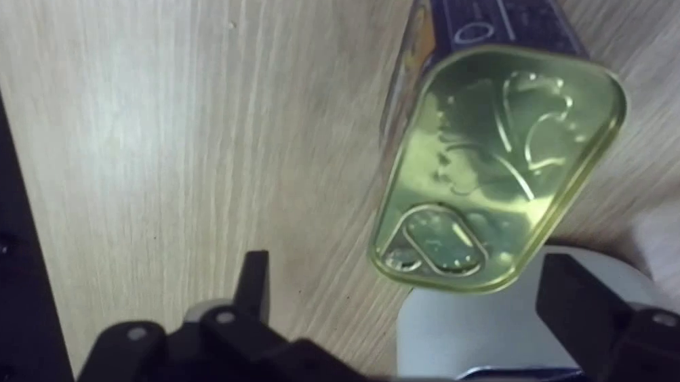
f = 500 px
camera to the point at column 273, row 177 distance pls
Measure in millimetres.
Roughly 271 mm from the viewpoint.
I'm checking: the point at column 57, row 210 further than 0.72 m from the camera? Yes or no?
no
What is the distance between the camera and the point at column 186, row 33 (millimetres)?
Close to 220 mm.
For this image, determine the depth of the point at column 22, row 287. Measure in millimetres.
Approximately 1622 mm.
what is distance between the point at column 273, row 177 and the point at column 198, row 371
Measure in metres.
Best guess: 0.17 m.
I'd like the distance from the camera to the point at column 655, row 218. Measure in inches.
The point at column 655, row 218 sits about 11 in away.
